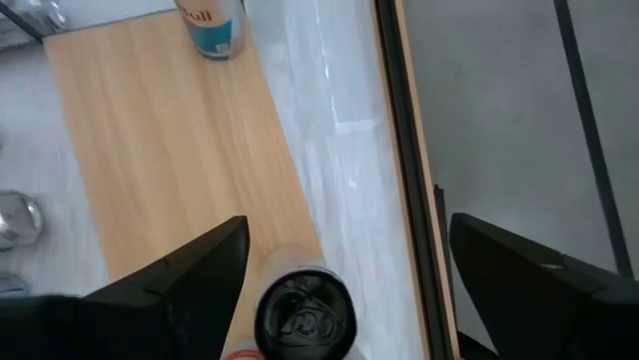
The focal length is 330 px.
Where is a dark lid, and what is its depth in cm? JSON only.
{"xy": [305, 316], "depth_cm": 16.3}
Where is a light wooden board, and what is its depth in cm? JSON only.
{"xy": [174, 123], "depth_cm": 32.2}
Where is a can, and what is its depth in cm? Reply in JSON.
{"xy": [214, 16], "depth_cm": 25.7}
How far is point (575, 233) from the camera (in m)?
1.34
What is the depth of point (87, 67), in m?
0.32
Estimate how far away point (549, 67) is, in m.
1.41
